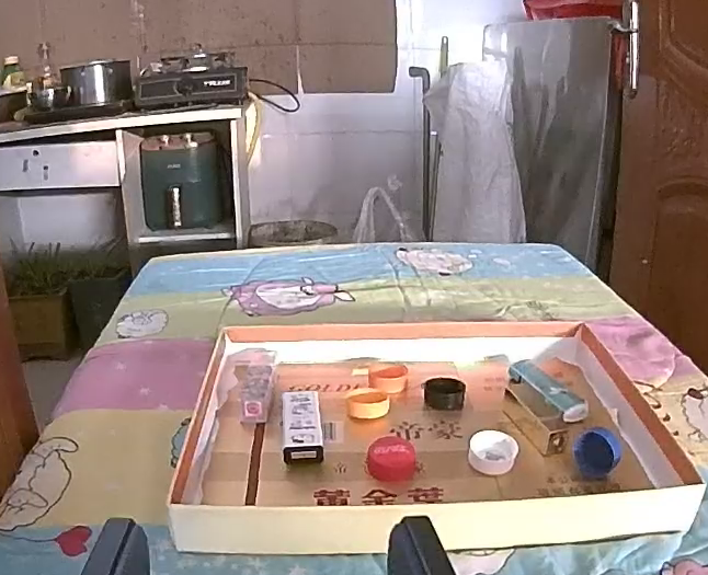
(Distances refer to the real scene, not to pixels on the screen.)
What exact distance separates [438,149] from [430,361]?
1.361 metres

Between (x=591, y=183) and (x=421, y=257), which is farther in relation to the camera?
(x=591, y=183)

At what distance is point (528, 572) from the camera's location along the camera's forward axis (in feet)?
1.042

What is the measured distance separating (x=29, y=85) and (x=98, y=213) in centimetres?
57.2

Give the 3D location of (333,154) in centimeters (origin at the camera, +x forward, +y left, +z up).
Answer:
(232.1, 6.5, 46.3)

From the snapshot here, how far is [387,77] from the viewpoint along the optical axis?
2.276m

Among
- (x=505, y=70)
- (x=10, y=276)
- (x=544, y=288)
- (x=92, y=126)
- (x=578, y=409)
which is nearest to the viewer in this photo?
(x=578, y=409)

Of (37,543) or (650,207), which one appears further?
(650,207)

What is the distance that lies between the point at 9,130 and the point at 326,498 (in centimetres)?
171.6

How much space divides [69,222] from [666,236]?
176.3 cm

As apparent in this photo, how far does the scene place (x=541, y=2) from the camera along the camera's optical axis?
1.798 metres

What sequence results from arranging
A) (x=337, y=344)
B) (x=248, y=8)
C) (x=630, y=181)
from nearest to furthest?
(x=337, y=344), (x=630, y=181), (x=248, y=8)

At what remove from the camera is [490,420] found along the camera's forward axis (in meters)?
0.456

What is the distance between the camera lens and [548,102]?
6.178 ft

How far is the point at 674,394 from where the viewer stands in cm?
49.5

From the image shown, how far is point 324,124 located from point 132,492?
6.685 feet

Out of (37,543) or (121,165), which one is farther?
(121,165)

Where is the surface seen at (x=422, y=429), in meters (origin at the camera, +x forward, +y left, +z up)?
(0.442, -0.047, -0.094)

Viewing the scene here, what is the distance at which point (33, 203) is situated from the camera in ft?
6.719

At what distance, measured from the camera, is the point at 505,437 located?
0.411m

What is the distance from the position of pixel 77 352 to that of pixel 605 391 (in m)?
1.878

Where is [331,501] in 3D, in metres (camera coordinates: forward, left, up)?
(0.374, 0.012, -0.123)

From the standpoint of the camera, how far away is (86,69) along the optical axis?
5.889 ft
